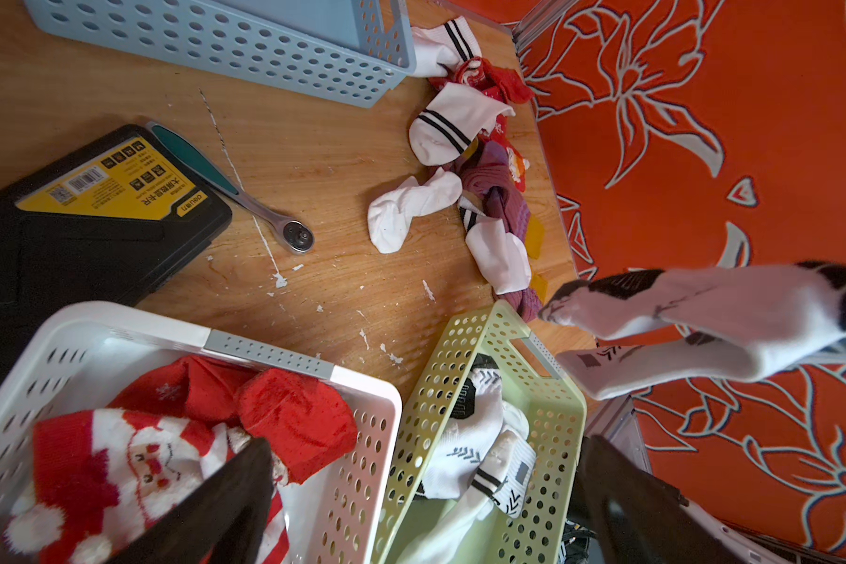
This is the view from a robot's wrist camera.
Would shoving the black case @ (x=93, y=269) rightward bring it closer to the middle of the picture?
Yes.

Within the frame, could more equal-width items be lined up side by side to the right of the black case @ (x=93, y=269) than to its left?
Yes.

